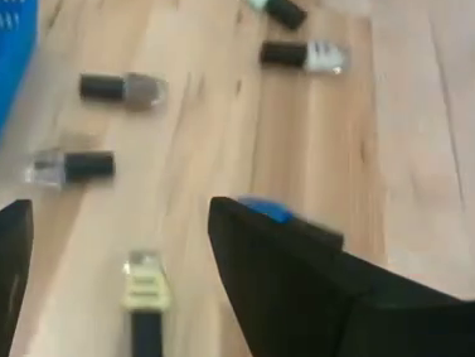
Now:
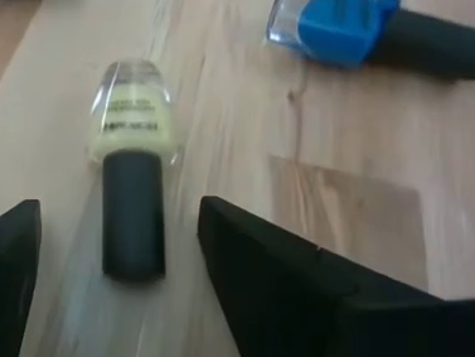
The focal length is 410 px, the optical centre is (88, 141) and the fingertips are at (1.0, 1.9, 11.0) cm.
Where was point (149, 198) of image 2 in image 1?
[155, 344]
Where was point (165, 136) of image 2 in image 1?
[162, 300]
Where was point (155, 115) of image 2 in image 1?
[157, 287]
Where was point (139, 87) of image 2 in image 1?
[150, 266]
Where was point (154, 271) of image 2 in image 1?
out of view
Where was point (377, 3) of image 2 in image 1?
[283, 213]
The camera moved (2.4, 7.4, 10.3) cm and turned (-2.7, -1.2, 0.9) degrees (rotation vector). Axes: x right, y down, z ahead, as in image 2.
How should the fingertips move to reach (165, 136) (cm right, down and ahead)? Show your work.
Match in image 1: (162, 300)
Lens distortion: small
Without the rotation = (162, 300) rotated by (2.7, 1.2, -0.9) degrees = (172, 278)
Parallax in y = 278 − 136 = 142 px
Pixels from centre = 278 − 141 = 137 px
Depth = (focal length × move down − pixels from centre × move ahead) / parallax = (410 × 7.4 − 137 × 10.3) / 142 = (3034 − 1411.1) / 142 = 1622.9 / 142 = 11.4 cm
Right of the camera = (x − centre x) × depth / focal length = (165 − 88) × 11.4 / 410 = 2.1 cm
Down from the camera = (y − centre y) × depth / focal length = (136 − 141) × 11.4 / 410 = -0.1 cm
From the fingertips = (right, down, depth) − fingertips = (2.1, -0.1, 11.4) − (1.0, 1.9, 11.0) = (1.1, -2.0, 0.4) cm
Would the fingertips close on that exact spot? maybe
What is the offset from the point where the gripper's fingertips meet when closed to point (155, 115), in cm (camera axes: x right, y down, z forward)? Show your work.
Match in image 1: (157, 287)
Lens distortion: small
Without the rotation = (157, 287) rotated by (2.7, 1.2, -0.9) degrees = (167, 265)
Parallax in y = 265 − 115 = 150 px
Pixels from centre = 265 − 141 = 124 px
Depth = (focal length × move down − pixels from centre × move ahead) / parallax = (410 × 7.4 − 124 × 10.3) / 150 = (3034 − 1277.2) / 150 = 1756.8 / 150 = 11.7 cm
Right of the camera = (x − centre x) × depth / focal length = (155 − 88) × 11.7 / 410 = 1.9 cm
Down from the camera = (y − centre y) × depth / focal length = (115 − 141) × 11.7 / 410 = -0.7 cm
From the fingertips = (right, down, depth) − fingertips = (1.9, -0.7, 11.7) − (1.0, 1.9, 11.0) = (0.9, -2.6, 0.7) cm
Would the fingertips close on that exact spot? no
